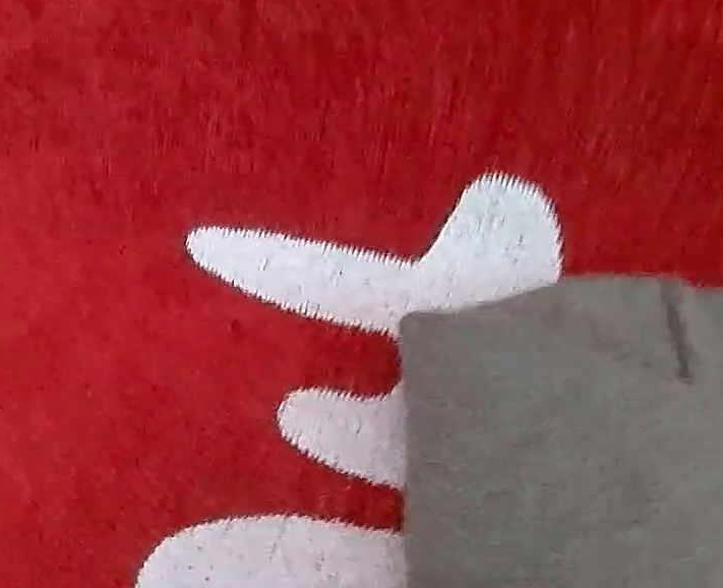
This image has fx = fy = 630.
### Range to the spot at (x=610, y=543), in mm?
~125 mm

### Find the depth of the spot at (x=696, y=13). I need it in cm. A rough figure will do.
~14 cm

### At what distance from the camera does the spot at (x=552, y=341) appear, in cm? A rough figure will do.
~16 cm

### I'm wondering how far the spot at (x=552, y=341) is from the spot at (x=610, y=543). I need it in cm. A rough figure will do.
~5 cm

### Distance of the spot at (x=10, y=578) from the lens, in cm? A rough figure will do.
~12 cm

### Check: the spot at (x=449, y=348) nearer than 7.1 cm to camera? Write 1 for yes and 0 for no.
0

